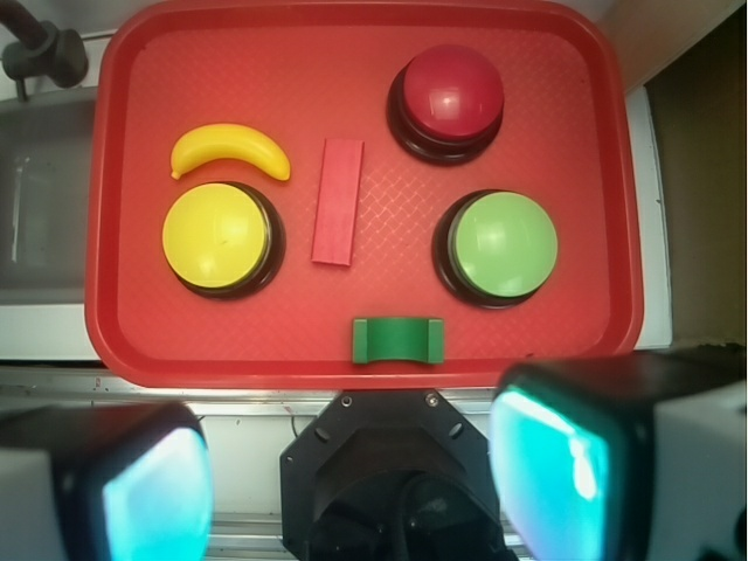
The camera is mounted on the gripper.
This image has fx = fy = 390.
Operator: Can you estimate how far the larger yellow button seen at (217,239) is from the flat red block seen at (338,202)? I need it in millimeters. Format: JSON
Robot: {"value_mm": 88}
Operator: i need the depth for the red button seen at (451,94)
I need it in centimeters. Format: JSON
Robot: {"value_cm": 26.2}
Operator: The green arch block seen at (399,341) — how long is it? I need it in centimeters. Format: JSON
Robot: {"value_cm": 6.4}
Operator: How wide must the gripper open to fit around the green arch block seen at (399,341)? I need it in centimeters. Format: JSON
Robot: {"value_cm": 3.0}
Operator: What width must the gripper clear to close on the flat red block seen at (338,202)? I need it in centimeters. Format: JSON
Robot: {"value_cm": 2.8}
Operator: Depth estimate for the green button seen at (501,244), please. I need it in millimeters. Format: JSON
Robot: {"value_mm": 257}
